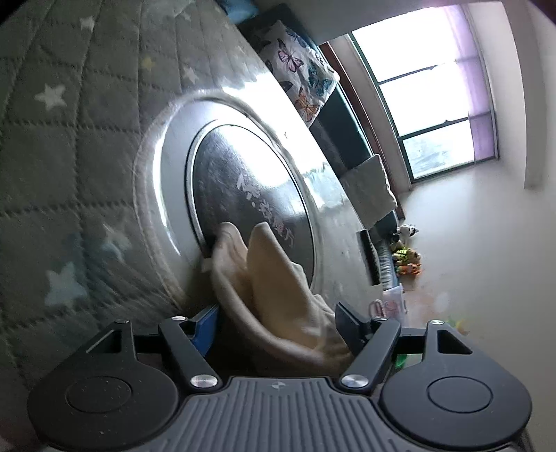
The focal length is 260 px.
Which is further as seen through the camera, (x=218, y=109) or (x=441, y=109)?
(x=441, y=109)

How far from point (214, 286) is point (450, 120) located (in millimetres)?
3215

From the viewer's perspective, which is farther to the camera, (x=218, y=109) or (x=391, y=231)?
(x=391, y=231)

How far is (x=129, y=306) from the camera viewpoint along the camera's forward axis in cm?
12.7

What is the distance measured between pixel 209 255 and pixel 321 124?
6.009 ft

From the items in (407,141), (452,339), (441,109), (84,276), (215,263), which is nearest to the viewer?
(452,339)

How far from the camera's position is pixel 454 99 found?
6.678 ft

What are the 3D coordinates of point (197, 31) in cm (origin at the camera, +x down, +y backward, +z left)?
(-29.6, -25.5, 11.5)

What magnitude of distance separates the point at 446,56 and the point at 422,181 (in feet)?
5.416

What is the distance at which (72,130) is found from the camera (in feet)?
0.359

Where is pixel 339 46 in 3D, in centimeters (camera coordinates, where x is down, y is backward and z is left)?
(-182.0, -181.6, -54.1)

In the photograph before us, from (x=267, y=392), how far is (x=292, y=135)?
44.6 centimetres

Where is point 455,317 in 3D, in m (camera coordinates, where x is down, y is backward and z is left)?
(0.623, -1.780, -1.495)

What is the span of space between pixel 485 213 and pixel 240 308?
117.18 inches

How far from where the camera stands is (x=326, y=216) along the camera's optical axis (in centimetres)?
47.5

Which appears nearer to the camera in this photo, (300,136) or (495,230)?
(300,136)

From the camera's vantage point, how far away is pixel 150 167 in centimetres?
16.6

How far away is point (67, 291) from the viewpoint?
0.315 feet

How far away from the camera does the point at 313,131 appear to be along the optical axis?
5.922 ft

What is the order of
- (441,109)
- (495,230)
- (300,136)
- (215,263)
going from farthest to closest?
(441,109) > (495,230) > (300,136) > (215,263)

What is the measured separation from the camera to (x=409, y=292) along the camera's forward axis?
2.201 m

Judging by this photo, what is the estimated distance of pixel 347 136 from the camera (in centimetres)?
182.0

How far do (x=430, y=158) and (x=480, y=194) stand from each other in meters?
0.769
